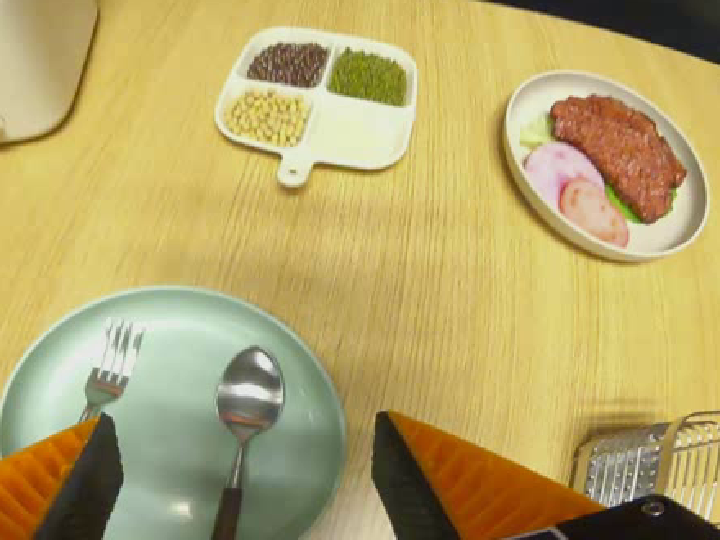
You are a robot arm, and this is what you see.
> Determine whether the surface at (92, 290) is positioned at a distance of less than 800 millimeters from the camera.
yes
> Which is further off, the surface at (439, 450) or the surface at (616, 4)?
the surface at (616, 4)
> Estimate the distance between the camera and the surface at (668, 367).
372 millimeters
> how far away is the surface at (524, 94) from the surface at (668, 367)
301 millimeters
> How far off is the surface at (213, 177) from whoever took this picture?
417 millimeters
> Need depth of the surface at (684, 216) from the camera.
420 millimeters
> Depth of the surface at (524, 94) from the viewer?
459 millimeters
